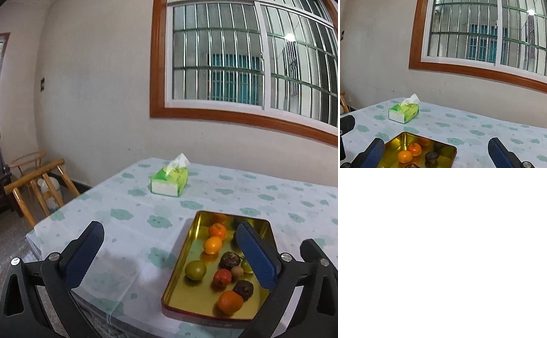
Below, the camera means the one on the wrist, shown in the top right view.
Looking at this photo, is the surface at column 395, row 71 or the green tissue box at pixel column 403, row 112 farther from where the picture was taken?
the surface at column 395, row 71
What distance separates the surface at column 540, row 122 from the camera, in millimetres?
I'd estimate 717 millimetres.
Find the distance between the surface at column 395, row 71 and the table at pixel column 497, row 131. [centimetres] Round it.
Close to 107 centimetres.
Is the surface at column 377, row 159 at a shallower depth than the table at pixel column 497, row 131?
Yes.
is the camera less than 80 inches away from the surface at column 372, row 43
Yes.
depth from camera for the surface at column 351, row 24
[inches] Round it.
That's 62 inches.
